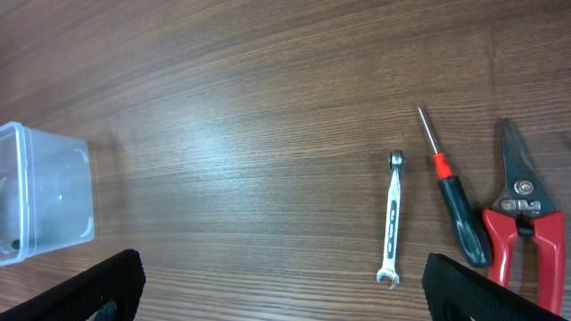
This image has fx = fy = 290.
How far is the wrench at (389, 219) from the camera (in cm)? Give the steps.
Real span ≈ 12.0 cm
Edges: (388, 278), (392, 151)
Apparent span = √((392 - 388)² + (278 - 151)²) = 127 px
Distance from the camera = focal length · real span / apparent span = 290 · 12.0 / 127 = 27.4 cm
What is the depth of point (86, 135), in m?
0.467
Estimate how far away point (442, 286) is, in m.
0.083
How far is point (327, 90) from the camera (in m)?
0.316
